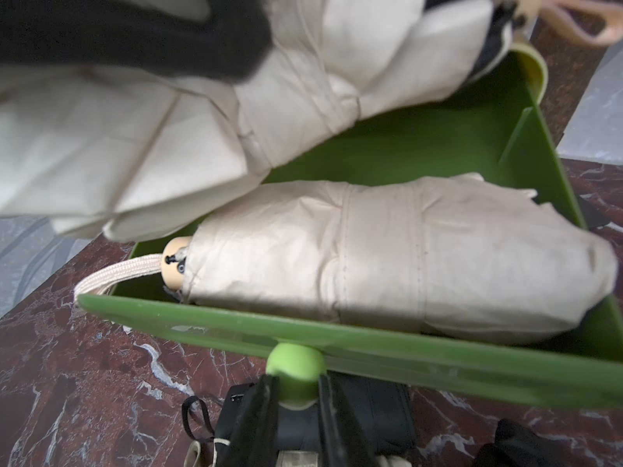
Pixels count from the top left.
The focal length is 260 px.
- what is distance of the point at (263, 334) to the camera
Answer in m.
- 0.088 meters
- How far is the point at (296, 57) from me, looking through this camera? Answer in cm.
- 7.4 centimeters
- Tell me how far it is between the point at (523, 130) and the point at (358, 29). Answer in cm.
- 11.0 centimeters
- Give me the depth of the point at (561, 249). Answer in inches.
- 3.4 inches
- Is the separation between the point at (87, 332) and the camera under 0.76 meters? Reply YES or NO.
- YES
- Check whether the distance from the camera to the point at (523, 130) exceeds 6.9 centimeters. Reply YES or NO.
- YES
